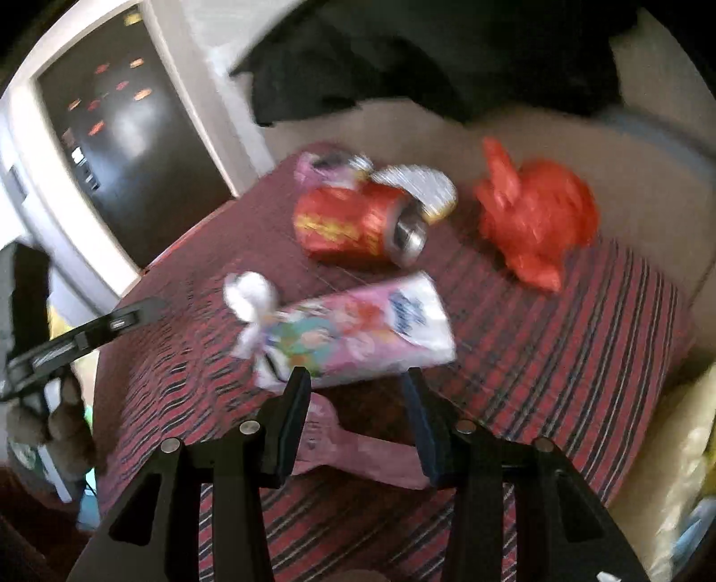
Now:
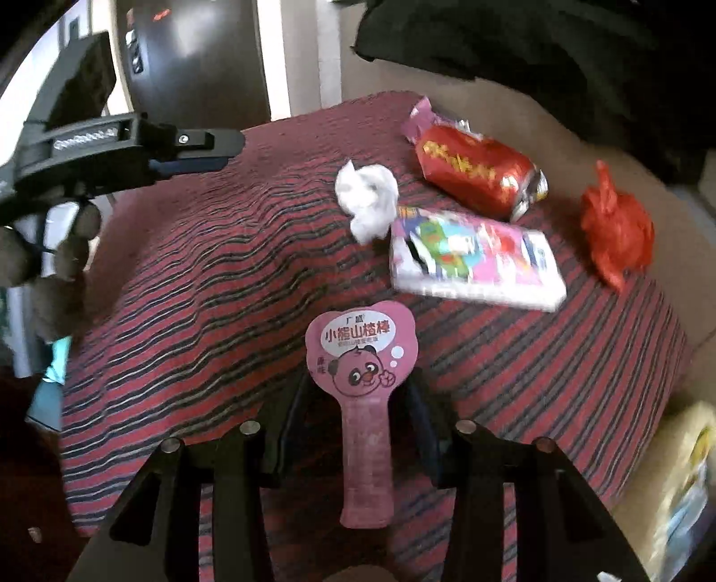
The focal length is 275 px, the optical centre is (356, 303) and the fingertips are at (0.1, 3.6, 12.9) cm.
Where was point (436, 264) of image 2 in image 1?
[289, 369]
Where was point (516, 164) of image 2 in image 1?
[373, 207]
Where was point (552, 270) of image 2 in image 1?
[435, 318]
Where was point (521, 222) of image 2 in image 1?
[421, 257]
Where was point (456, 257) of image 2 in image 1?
[306, 356]
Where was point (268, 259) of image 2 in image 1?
[197, 383]
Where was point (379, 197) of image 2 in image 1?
[252, 307]
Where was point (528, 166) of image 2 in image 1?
[390, 200]
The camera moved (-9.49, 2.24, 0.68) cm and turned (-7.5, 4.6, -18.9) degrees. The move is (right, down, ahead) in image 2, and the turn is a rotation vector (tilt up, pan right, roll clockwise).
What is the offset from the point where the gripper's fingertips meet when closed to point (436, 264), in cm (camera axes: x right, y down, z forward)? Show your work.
Match in image 1: (289, 369)
Lens distortion: small
Corrected for the turn = (289, 369) rotated by (7.5, -4.6, 18.9) degrees = (255, 305)
Parallax in x = 255 − 436 = -181 px
Pixels from centre = 255 − 356 = -101 px
Depth = (focal length × move right − pixels from centre × move ahead) ÷ parallax = (275 × (-9.49) − (-101) × 0.68) ÷ (-181) = (-2609.75 − (-68.68)) ÷ (-181) = -2541.07 ÷ (-181) = 14.0 cm
Right of the camera ≈ 4.2 cm
Down from the camera ≈ -2.1 cm
Offset = (right, down, depth) − fingertips = (4.2, -2.1, 14.0) − (0.1, 3.6, 12.9) = (4.1, -5.7, 1.1) cm
Between the fingers? no
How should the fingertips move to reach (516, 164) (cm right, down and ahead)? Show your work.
Match in image 1: (373, 207)
Lens distortion: too large to triangulate
Estimated depth ≈ 16.1 cm
Right of the camera ≈ 12.0 cm
Down from the camera ≈ -10.5 cm
Offset = (right, down, depth) − fingertips = (12.0, -10.5, 16.1) − (0.1, 3.6, 12.9) = (11.9, -14.1, 3.2) cm
Between the fingers? no
